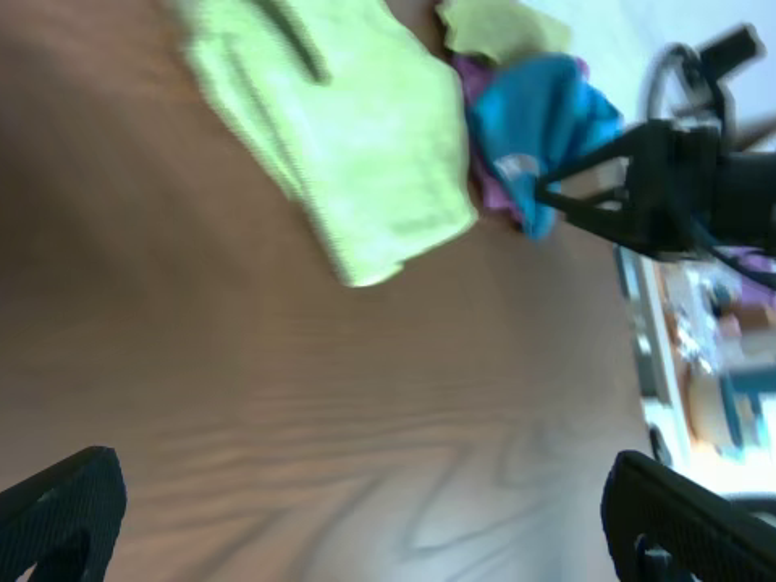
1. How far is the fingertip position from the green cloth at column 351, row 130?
Around 285 millimetres
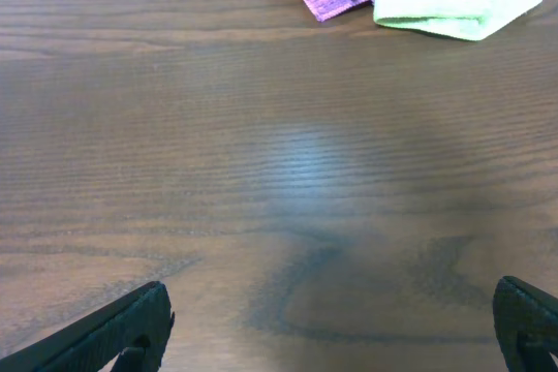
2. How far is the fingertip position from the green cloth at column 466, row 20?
Around 270 millimetres
